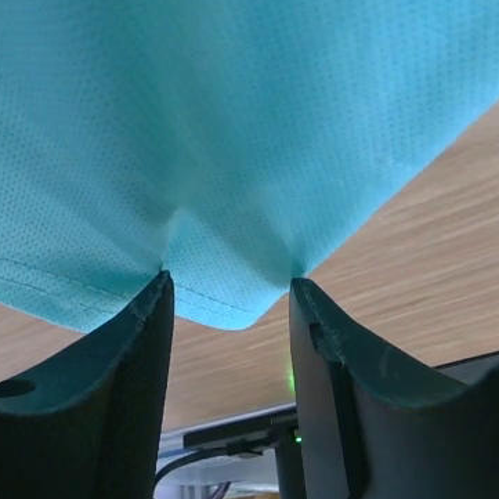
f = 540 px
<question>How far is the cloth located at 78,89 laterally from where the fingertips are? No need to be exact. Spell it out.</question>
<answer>Left by three centimetres.</answer>
